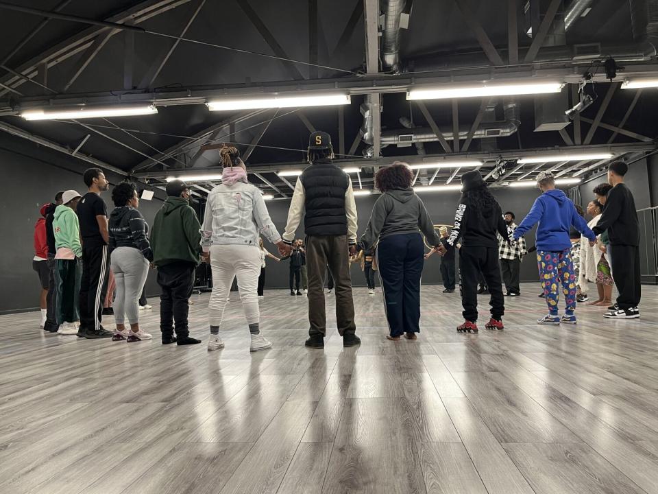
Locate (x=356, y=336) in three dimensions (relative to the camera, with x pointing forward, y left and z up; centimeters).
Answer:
(355, -21, -70)

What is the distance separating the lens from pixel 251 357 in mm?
3111

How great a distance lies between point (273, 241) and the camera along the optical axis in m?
3.52

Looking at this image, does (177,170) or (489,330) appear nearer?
(489,330)

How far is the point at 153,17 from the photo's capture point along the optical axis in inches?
292

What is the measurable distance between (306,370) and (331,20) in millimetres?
7680

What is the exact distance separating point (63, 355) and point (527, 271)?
16186mm

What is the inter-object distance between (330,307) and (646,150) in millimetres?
9917

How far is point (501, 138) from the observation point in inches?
545

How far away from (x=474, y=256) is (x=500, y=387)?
2.18m

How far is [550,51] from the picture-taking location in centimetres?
892

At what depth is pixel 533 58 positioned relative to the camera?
6.69m

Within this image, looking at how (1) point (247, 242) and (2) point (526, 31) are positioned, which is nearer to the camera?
(1) point (247, 242)

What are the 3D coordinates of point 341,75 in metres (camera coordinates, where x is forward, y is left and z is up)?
(9.98, -0.28, 3.76)

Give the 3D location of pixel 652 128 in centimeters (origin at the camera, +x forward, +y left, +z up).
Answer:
(1173, -836, 305)

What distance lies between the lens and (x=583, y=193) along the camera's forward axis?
1606 centimetres

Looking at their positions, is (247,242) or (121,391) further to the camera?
(247,242)

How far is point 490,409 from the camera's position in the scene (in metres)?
1.73

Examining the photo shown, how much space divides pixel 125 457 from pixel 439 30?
1035 centimetres

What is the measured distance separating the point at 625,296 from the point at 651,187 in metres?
9.68

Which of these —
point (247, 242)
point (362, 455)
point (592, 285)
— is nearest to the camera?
point (362, 455)

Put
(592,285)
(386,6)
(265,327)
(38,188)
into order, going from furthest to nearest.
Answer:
(592,285) > (38,188) > (386,6) > (265,327)

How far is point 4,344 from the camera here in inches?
168
